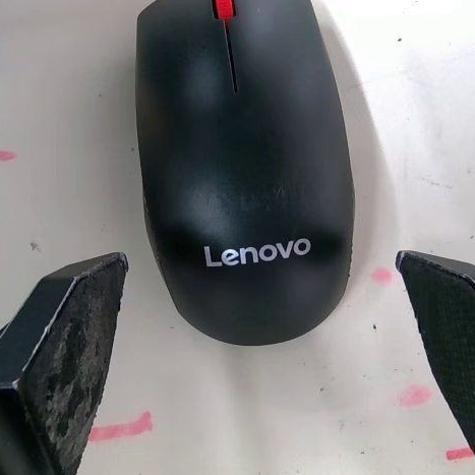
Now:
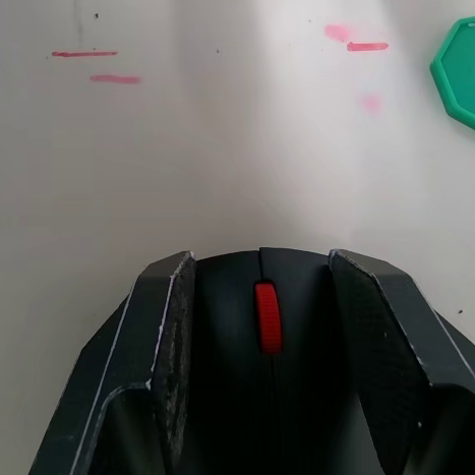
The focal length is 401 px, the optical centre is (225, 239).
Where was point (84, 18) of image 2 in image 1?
out of view
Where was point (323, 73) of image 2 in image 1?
out of view
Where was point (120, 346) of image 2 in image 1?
on the gripper
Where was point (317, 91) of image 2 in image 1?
out of view
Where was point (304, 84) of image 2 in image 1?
out of view
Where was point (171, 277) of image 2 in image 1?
on the gripper
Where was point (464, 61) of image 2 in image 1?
out of view
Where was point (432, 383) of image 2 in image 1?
on the gripper
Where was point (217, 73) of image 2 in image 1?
out of view
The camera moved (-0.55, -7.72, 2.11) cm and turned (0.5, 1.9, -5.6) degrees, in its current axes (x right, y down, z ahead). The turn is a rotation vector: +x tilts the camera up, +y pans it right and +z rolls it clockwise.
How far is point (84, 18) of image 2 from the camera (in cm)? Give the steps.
Same point in image 1: out of view, so can't triangulate
Depth by eye: about 13.7 cm
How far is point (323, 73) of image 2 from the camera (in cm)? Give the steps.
Same point in image 1: out of view, so can't triangulate
Depth by eye: about 13.4 cm
